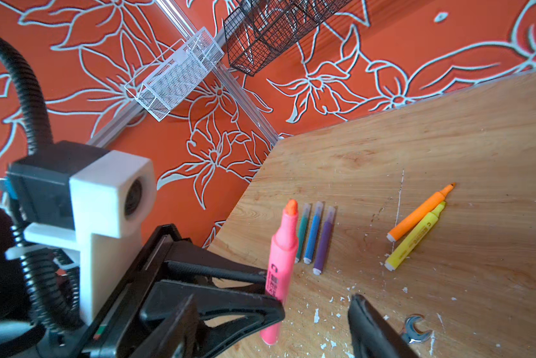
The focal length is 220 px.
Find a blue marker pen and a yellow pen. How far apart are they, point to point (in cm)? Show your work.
Blue marker pen: pixel (309, 251), depth ≈ 41.9 cm
Yellow pen: pixel (419, 232), depth ≈ 30.8 cm
Difference across the image ≈ 15.0 cm
Depth difference = 41.9 − 30.8 = 11.1 cm
Distance = √(difference across the image² + depth difference²) = √(15.0² + 11.1²) = 18.7 cm
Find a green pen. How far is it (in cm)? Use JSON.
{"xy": [307, 205], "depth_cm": 51.1}
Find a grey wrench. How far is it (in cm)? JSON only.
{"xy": [412, 335], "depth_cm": 25.2}
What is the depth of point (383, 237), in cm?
35.1
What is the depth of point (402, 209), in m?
0.359
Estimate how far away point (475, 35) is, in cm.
39.2
